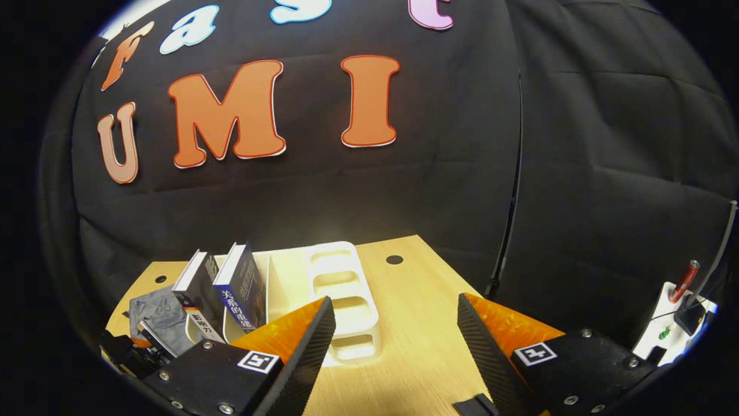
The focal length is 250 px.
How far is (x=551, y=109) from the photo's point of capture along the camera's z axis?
0.624 m

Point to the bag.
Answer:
[156,311]

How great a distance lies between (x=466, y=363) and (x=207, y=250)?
908 millimetres

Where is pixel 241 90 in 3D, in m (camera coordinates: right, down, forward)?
(-0.377, -0.376, 0.544)

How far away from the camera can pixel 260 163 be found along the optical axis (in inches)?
26.46

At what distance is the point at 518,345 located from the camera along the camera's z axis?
7.2 cm

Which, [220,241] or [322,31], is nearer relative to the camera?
[322,31]

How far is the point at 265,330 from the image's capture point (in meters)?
0.100

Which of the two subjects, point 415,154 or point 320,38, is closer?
point 320,38

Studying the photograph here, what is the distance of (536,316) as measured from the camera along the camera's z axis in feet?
2.780

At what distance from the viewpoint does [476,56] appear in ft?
2.144

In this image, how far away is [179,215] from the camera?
664 millimetres

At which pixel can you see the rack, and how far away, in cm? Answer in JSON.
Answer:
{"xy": [343, 296], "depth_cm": 39.3}

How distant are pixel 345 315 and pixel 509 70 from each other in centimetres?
107.2

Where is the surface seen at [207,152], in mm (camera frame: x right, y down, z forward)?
(-504, -188, 602)

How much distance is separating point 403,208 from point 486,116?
1.683 ft

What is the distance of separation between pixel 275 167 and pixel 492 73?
0.871m

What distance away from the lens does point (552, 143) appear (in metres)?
0.669

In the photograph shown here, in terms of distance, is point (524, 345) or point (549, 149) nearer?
point (524, 345)
